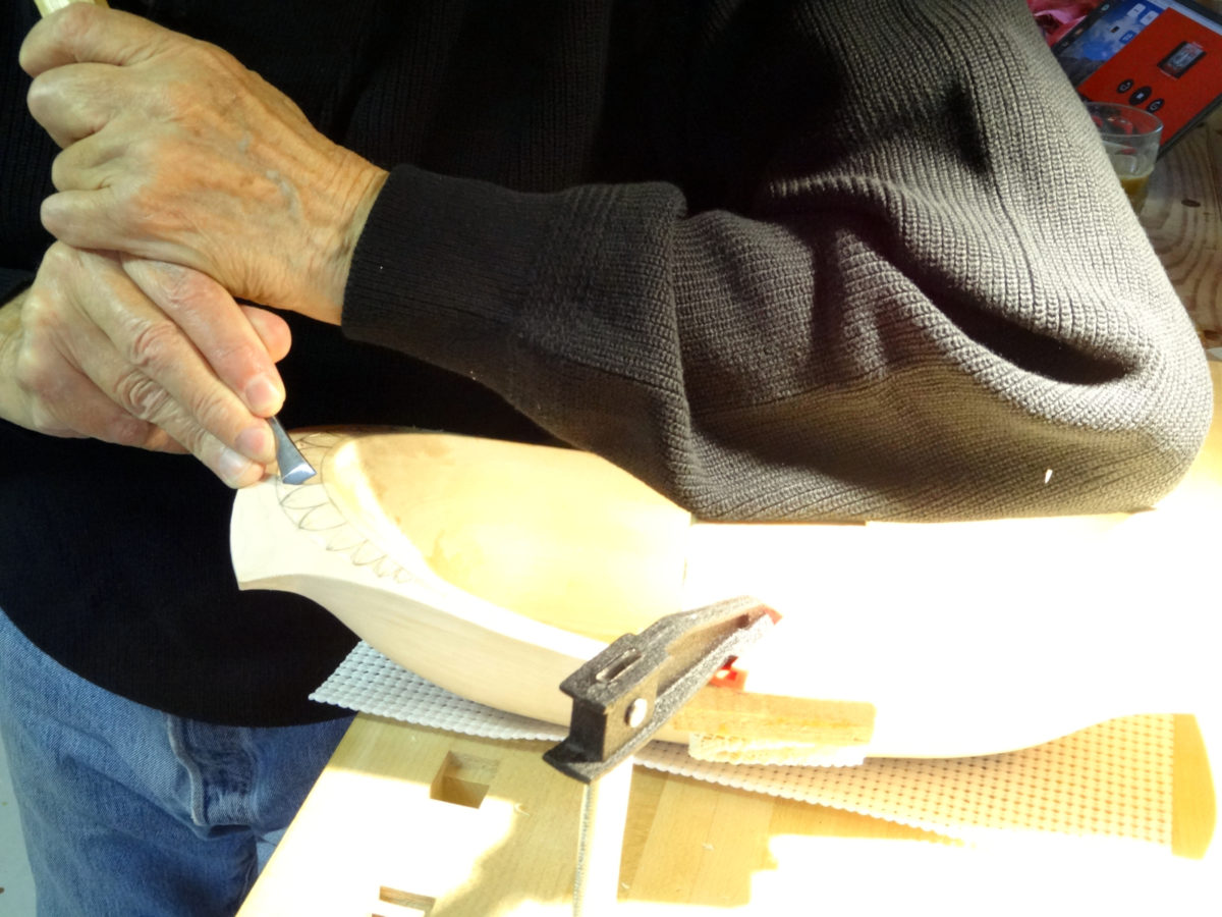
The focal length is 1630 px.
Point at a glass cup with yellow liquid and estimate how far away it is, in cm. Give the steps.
Position in the image: (1128, 145)
Endpoints: (1114, 103), (1141, 212)
Size in pixels = sqrt((1141 - 1114)**2 + (212 - 103)**2) = 112 px
Physical size ~ 7.5 cm
Distance = focal length * physical size / size in pixels = 1630 * 7.5 / 112 = 109.2 cm
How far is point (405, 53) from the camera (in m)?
0.735
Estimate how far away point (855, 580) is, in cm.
65.6
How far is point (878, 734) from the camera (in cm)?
61.7
